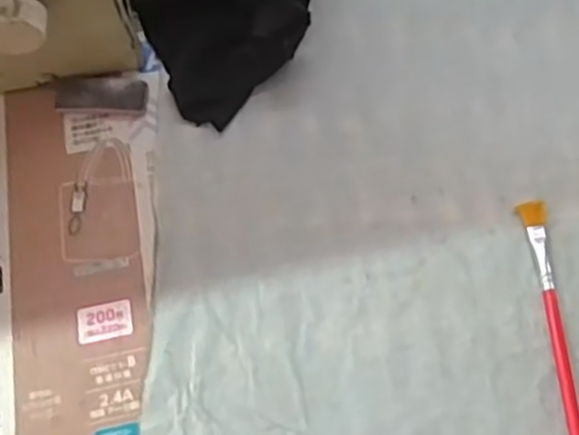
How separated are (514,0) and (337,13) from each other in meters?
0.100

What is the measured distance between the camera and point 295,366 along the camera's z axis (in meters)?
0.326

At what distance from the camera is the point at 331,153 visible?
35.9 cm

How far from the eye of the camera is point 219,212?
1.163 ft

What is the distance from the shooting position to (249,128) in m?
0.368

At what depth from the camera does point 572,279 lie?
330mm

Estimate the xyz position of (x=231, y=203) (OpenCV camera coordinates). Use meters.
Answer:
(-0.027, -0.007, 0.355)

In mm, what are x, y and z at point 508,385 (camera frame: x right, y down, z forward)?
(97, 74, 317)

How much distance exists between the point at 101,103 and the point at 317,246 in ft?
0.433

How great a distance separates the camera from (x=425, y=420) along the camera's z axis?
314mm

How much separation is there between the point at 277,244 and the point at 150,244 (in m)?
0.059

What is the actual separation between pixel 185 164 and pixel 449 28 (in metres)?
0.157

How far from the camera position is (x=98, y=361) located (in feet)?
1.094

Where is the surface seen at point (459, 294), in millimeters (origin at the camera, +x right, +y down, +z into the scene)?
(79, 35, 332)

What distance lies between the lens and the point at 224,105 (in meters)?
0.370

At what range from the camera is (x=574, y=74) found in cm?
36.9
